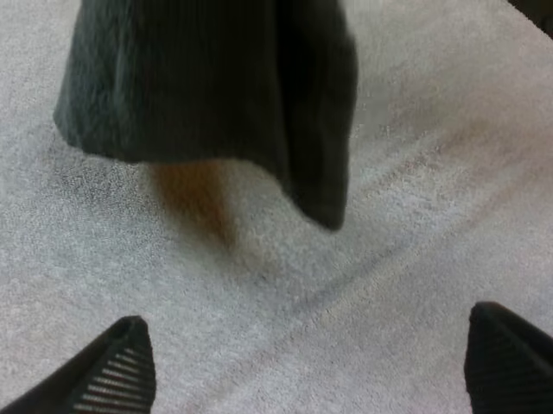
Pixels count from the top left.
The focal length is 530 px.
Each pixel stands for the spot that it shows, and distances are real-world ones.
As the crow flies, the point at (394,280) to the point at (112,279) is 20.8 cm.
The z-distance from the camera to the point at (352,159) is 46.1 cm.
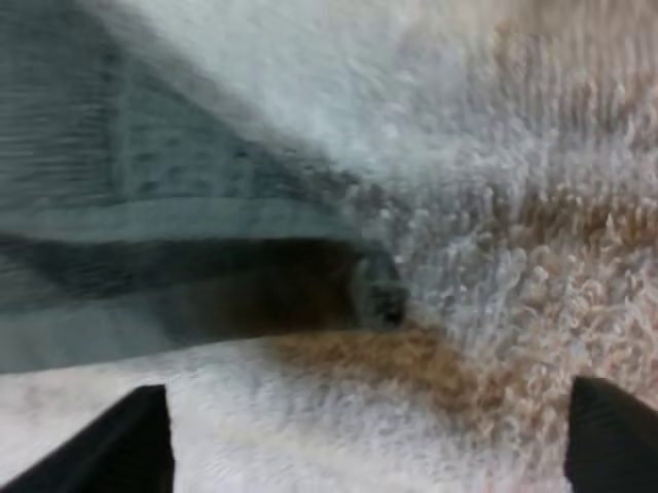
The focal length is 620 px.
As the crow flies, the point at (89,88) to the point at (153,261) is 4.1 cm.
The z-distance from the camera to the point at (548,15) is 12.2 cm.
